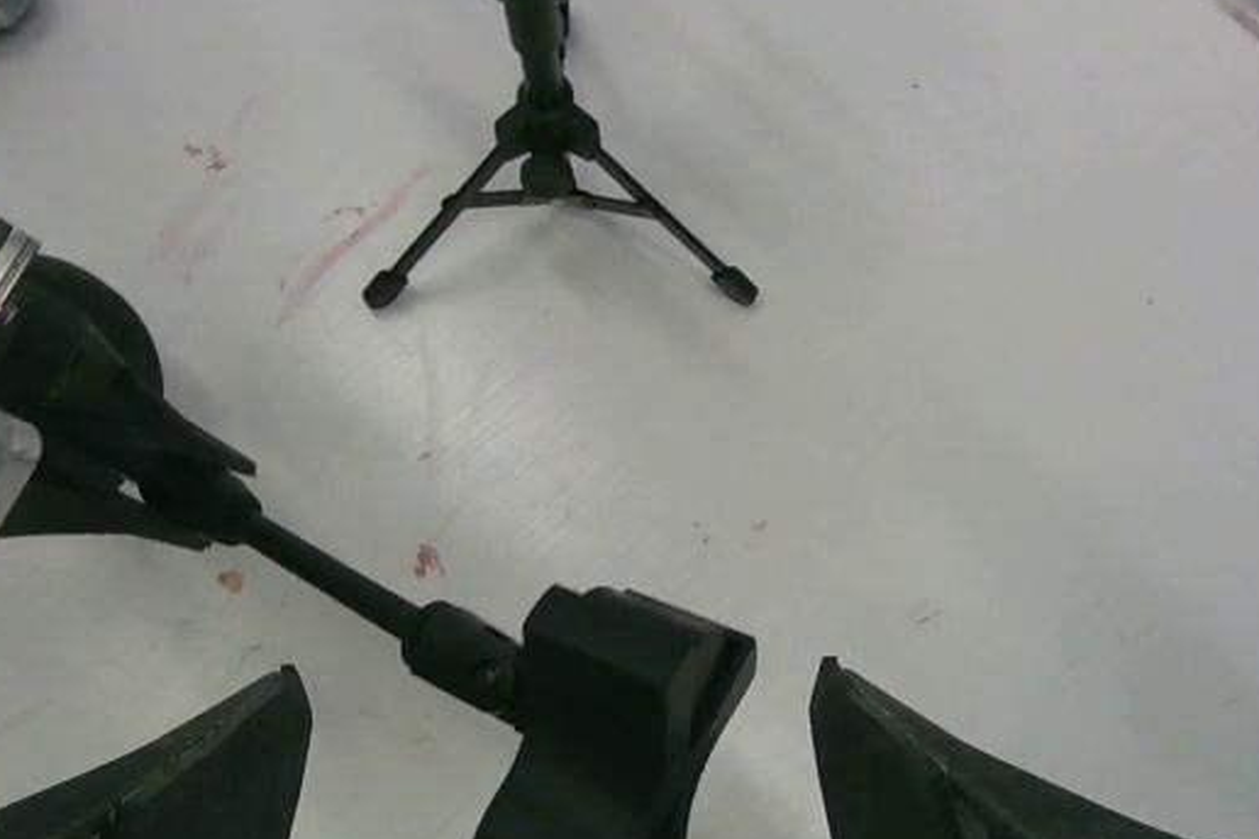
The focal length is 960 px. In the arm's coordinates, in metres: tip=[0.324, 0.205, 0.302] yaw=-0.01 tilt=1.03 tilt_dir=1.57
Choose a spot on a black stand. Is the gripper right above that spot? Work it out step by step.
Black stand: at (547, 130)
Where the gripper would land: (583, 700)
Gap right in the image ~ -0.017 m
Gap up in the image ~ 0.229 m
Image right, in the arm's axes = (cos(yaw), sin(yaw)) = (cos(-0.01), sin(-0.01)) = (1.000, -0.010)
Image up, in the arm's axes = (-sin(yaw), cos(yaw)) = (0.010, 1.000)
Move = gap right * image right + gap up * image up = -0.017 * (1.000, -0.010) + 0.229 * (0.010, 1.000) = (-0.015, 0.229) m
Goal = tip + move = (0.324, 0.205) + (-0.015, 0.229) = (0.309, 0.434) m
Length of the move = sqrt((-0.015)**2 + 0.229**2) = 0.229 m
Lined up (within 0.02 m)? 0.229 >= 0.02, so no
